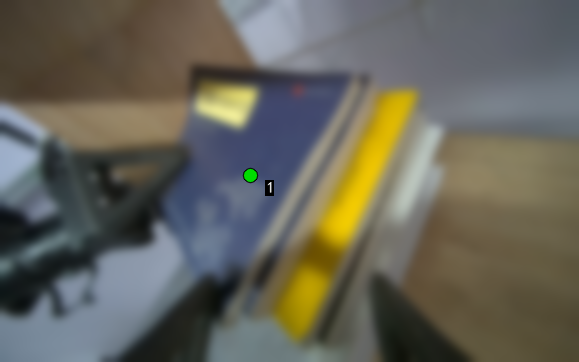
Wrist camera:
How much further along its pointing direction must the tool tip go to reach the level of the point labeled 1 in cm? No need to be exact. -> 5 centimetres
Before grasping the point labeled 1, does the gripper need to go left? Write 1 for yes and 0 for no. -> 1
